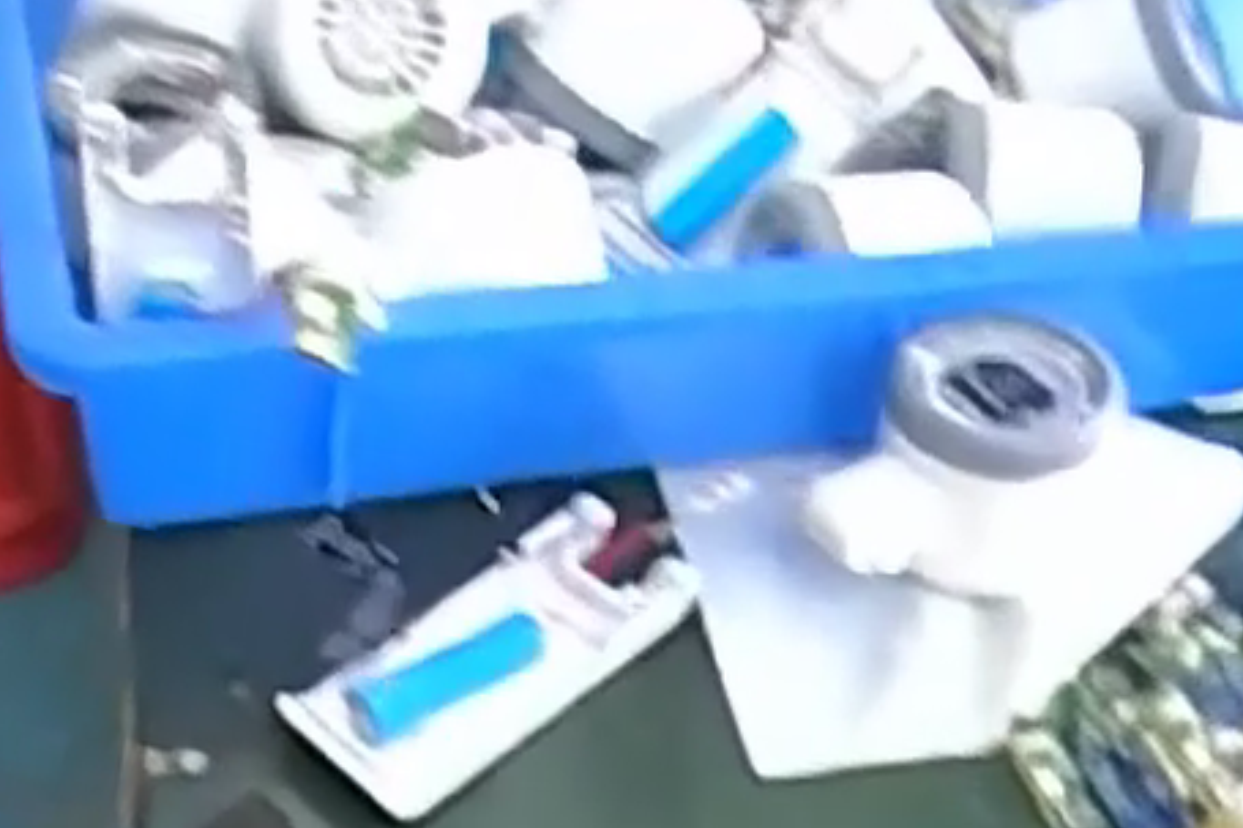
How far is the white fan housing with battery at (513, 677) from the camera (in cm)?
47.0
